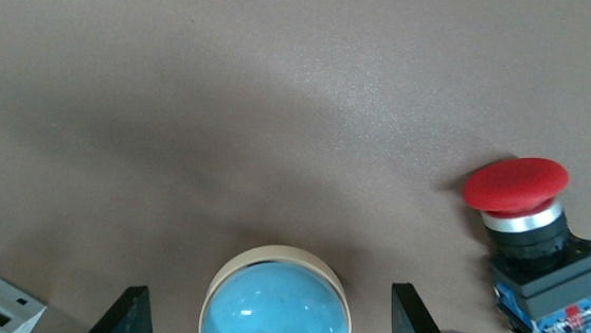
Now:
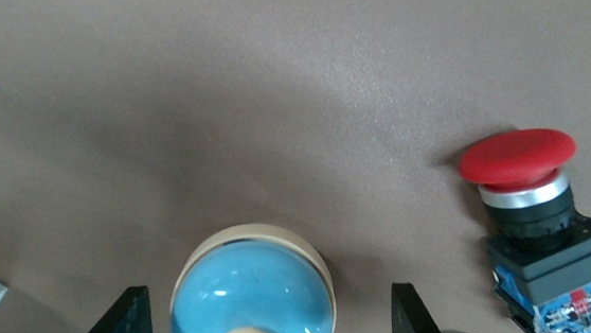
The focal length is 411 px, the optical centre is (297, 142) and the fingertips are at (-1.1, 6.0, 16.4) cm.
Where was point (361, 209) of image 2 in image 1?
[372, 230]
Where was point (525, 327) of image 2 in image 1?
out of view
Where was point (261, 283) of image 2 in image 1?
[283, 302]
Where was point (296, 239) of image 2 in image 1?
[313, 259]
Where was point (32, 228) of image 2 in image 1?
[68, 250]
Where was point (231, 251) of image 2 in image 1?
[255, 273]
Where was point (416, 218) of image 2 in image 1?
[423, 239]
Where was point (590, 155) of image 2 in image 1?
[583, 179]
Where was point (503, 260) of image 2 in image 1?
[504, 278]
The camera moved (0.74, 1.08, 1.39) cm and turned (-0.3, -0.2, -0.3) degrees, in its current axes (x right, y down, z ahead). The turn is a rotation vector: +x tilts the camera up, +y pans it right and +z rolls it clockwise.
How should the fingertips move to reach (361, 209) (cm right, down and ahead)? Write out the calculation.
Match in image 1: (372, 230)
Lens distortion: small
With the camera's turn undone = (372, 230) rotated by (0.3, 0.2, 0.3) degrees = (373, 228)
Parallax in y = 228 − 209 = 19 px
Pixels from centre = 228 − 142 = 86 px
Depth = (focal length × move down − pixels from centre × move ahead) / parallax = (411 × 1.08 − 86 × 1.39) / 19 = (443.88 − 119.54) / 19 = 324.34 / 19 = 17.1 cm
Right of the camera = (x − centre x) × depth / focal length = (361 − 297) × 17.1 / 411 = 2.7 cm
Down from the camera = (y − centre y) × depth / focal length = (209 − 142) × 17.1 / 411 = 2.8 cm
Offset = (right, down, depth) − fingertips = (2.7, 2.8, 17.1) − (-1.1, 6.0, 16.4) = (3.8, -3.2, 0.7) cm
Between the fingers? no
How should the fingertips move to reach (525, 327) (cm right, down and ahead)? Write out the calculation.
Match in image 1: out of view, so can't triangulate
Estimated depth ≈ 15.3 cm
Right of the camera = (x − centre x) × depth / focal length = (525 − 297) × 15.3 / 411 = 8.5 cm
Down from the camera = (y − centre y) × depth / focal length = (327 − 142) × 15.3 / 411 = 6.9 cm
Offset = (right, down, depth) − fingertips = (8.5, 6.9, 15.3) − (-1.1, 6.0, 16.4) = (9.6, 0.9, -1.1) cm
Between the fingers? no
